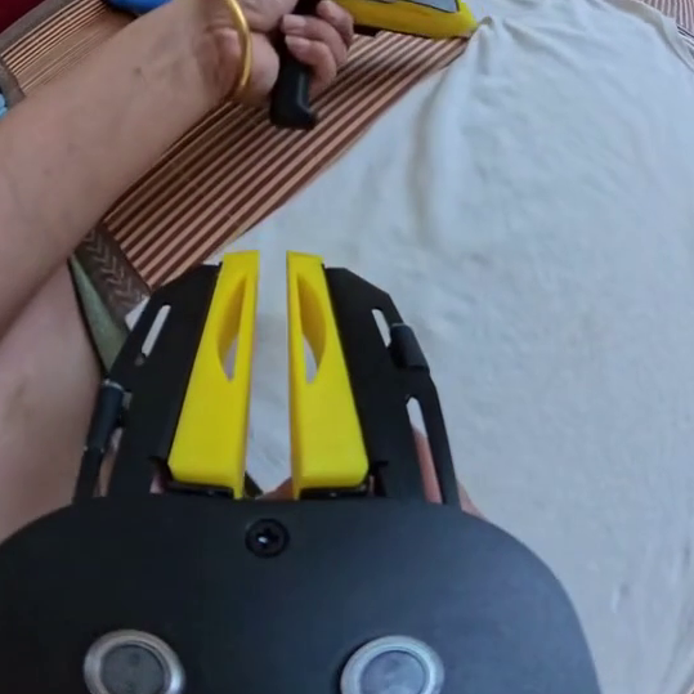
Which is at a greater distance from the camera, the spot at pixel x=168, y=571 or the spot at pixel x=419, y=157?
The spot at pixel x=419, y=157 lies farther out.
How do the spot at pixel x=403, y=571 and the spot at pixel x=523, y=120 compare, which is closer to the camera?
The spot at pixel x=403, y=571 is nearer.
does the spot at pixel x=389, y=107 sit further than 20 in away from the lens
(yes/no)
No
Measure the spot at pixel x=403, y=571 to the spot at pixel x=349, y=195, straight line. No need to be exact.
Straight line: 10 in.
Camera-to-spot at pixel x=70, y=455 range? No need to be exact.
11 in, roughly.
Depth estimate for the spot at pixel x=349, y=195, please. No need to be exact.
Roughly 10 in.
